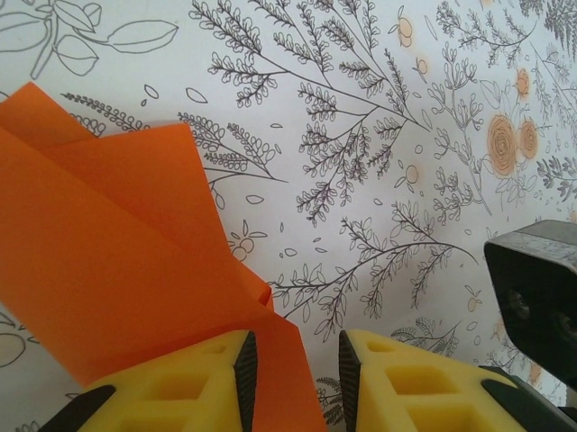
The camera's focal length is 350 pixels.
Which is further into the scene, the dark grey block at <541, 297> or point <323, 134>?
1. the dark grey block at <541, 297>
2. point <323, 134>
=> 2
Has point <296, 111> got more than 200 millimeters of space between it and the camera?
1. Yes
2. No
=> 2
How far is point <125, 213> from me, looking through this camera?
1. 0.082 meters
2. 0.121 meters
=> 1
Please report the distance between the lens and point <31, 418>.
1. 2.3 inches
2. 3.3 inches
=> 2
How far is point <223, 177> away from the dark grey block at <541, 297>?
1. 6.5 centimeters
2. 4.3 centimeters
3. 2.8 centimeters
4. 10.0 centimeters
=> 4
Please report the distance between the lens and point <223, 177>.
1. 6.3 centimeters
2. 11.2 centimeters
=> 2
